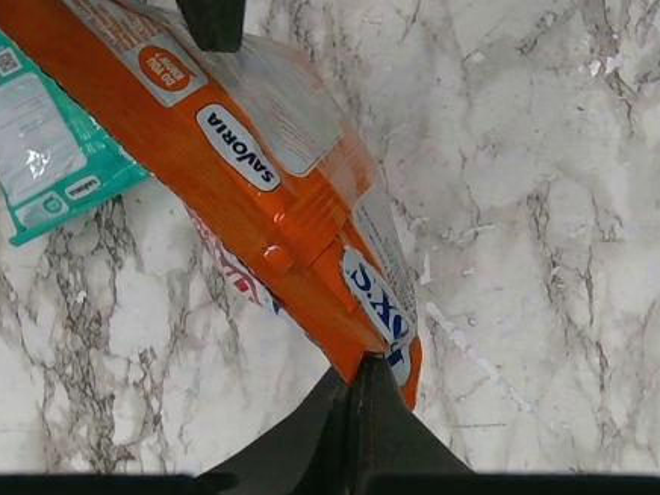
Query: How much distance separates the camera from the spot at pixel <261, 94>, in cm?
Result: 14.9 cm
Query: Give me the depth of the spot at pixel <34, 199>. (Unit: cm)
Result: 37.2 cm
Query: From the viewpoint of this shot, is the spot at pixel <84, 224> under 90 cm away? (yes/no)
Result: Yes
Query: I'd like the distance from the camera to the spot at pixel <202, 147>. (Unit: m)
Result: 0.126 m
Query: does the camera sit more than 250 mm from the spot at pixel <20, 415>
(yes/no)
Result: Yes
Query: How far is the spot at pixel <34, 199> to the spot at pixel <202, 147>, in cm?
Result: 28.7 cm
